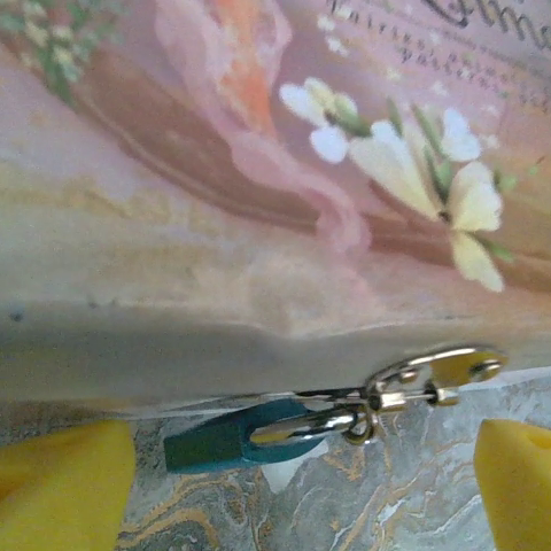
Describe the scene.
A flat item printed with a pastel picture of flowers and flowing pink fabric fills most of the view. Below its edge are a shiny metal clasp and a teal piece, above a grey marbled surface with gold veins. Two yellow gripper fingers show at the bottom corners.
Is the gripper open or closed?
Open, fingers apart
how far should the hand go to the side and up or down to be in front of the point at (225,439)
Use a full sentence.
Getting the TCP in line with the point at (225,439) takes 1.4 cm to the left and 0.9 cm up.
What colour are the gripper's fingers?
The gripper's fingers are yellow.
